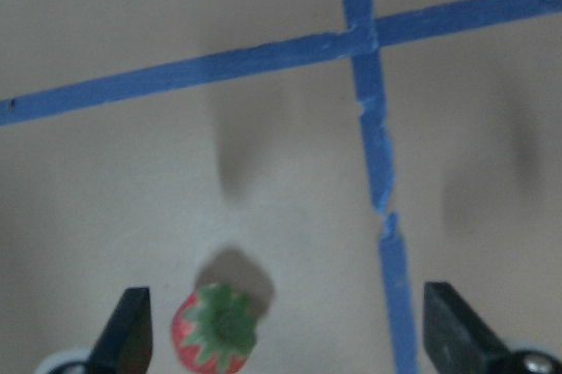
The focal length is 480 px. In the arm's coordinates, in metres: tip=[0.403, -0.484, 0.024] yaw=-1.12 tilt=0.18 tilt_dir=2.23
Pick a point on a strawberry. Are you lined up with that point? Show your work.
Strawberry: at (214, 331)
Going straight down, the gripper lands at: (292, 265)
Offset right in the picture ≈ -0.027 m
Offset up in the picture ≈ -0.018 m
Picture right, in the arm's axes = (cos(yaw), sin(yaw)) = (cos(-1.12), sin(-1.12)) = (0.436, -0.900)
Picture up, in the arm's axes = (-sin(yaw), cos(yaw)) = (0.900, 0.436)
Move = offset right × picture right + offset up × picture up = -0.027 × (0.436, -0.900) + (-0.018) × (0.900, 0.436) = (-0.028, 0.016) m
New position = tip + move = (0.403, -0.484) + (-0.028, 0.016) = (0.375, -0.468) m
Distance to move = √((-0.028)² + 0.016²) = 0.032 m
Lined up (within 0.02 m)? 0.032 ≥ 0.02, so no
